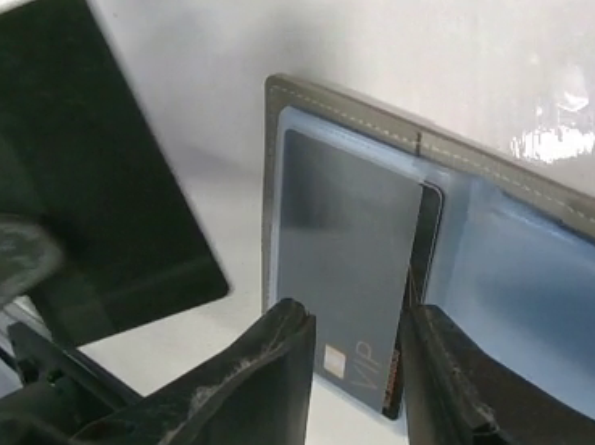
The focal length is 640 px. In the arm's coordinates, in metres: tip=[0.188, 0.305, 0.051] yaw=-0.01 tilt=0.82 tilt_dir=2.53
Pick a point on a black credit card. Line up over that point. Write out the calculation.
Black credit card: pixel (57, 160)
Going straight down, the gripper lands at: (440, 263)
Gap right in the picture ≈ -0.070 m
Gap up in the picture ≈ 0.029 m
Picture right, in the arm's axes = (cos(yaw), sin(yaw)) = (cos(-0.01), sin(-0.01)) = (1.000, -0.010)
Picture up, in the arm's axes = (-sin(yaw), cos(yaw)) = (0.010, 1.000)
Move = gap right × picture right + gap up × picture up = -0.070 × (1.000, -0.010) + 0.029 × (0.010, 1.000) = (-0.070, 0.030) m
Goal = tip + move = (0.188, 0.305) + (-0.070, 0.030) = (0.118, 0.335) m
Distance to move = √((-0.070)² + 0.030²) = 0.076 m
Already lined up (within 0.02 m)? 0.076 ≥ 0.02, so no
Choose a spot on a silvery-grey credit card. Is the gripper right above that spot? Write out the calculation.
Silvery-grey credit card: pixel (342, 257)
Going straight down, the gripper lands at: (440, 263)
Gap right in the picture ≈ -0.035 m
Gap up in the picture ≈ -0.010 m
Picture right, in the arm's axes = (cos(yaw), sin(yaw)) = (cos(-0.01), sin(-0.01)) = (1.000, -0.010)
Picture up, in the arm's axes = (-sin(yaw), cos(yaw)) = (0.010, 1.000)
Move = gap right × picture right + gap up × picture up = -0.035 × (1.000, -0.010) + (-0.010) × (0.010, 1.000) = (-0.035, -0.010) m
Goal = tip + move = (0.188, 0.305) + (-0.035, -0.010) = (0.153, 0.295) m
Distance to move = √((-0.035)² + (-0.010)²) = 0.036 m
Lined up (within 0.02 m)? 0.036 ≥ 0.02, so no
